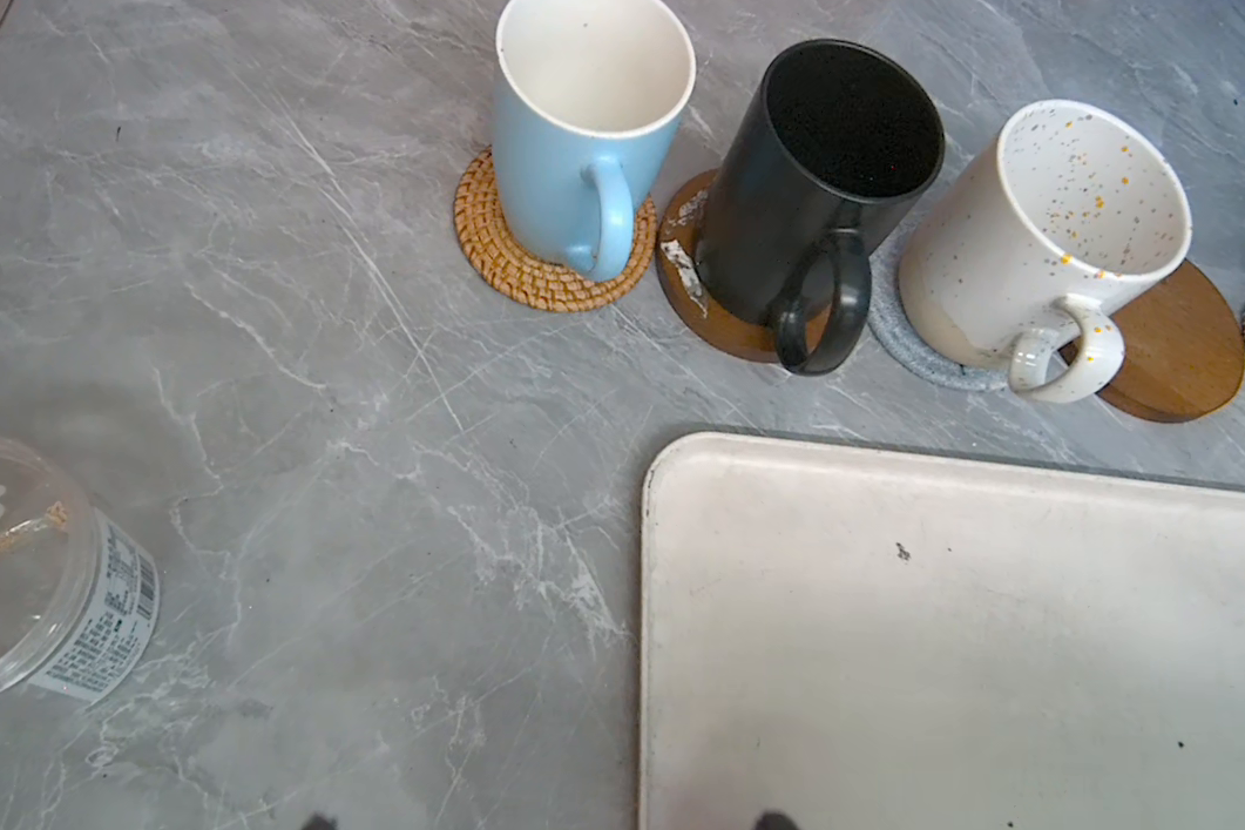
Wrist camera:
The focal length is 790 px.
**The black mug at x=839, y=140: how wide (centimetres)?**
approximately 7.4 cm

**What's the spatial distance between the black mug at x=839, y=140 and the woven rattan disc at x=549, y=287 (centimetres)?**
approximately 15.5 cm

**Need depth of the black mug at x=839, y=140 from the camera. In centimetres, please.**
approximately 38.0 cm

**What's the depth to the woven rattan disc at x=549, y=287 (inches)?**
approximately 15.7 in

